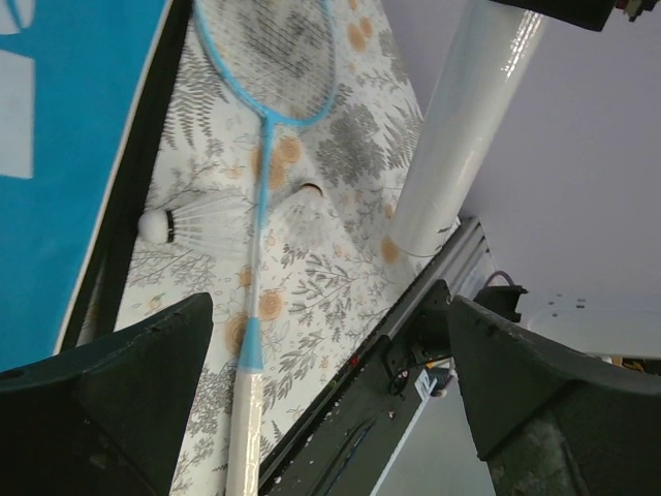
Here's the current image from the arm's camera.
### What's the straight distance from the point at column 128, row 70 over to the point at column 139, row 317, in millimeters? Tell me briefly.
From the point at column 128, row 70 to the point at column 139, row 317 it is 190mm.

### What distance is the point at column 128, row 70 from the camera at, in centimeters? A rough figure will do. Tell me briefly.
Looking through the camera, the point at column 128, row 70 is about 31cm away.

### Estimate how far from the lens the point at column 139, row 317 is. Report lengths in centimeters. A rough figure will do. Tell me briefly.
Looking through the camera, the point at column 139, row 317 is about 31cm away.

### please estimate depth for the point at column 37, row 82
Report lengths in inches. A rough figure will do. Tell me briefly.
The distance from the camera to the point at column 37, row 82 is 10in.

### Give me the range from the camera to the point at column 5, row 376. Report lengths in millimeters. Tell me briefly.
Relative to the camera, the point at column 5, row 376 sits at a depth of 73mm.

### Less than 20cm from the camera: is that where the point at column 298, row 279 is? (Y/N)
N.

